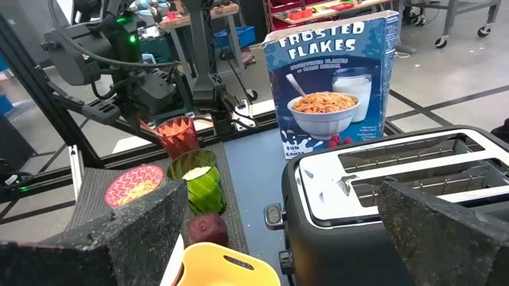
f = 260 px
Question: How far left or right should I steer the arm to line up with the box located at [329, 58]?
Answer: Right by 11.1 cm

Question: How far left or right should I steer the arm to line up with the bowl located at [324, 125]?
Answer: Right by 12.0 cm

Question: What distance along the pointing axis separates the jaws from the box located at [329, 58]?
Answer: 34.9 cm

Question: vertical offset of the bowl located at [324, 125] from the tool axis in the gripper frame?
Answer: Down by 8.2 cm

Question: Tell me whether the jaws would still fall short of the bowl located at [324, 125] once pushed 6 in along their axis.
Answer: Yes

